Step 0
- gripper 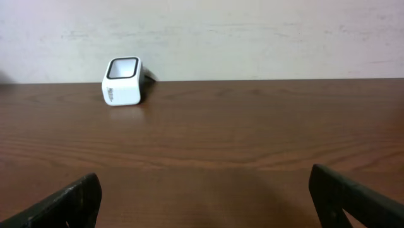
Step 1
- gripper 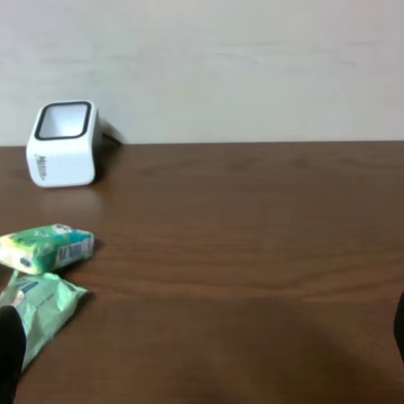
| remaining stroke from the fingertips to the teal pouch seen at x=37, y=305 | 14.8 cm |
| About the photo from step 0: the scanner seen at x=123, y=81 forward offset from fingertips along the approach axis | 38.3 cm |
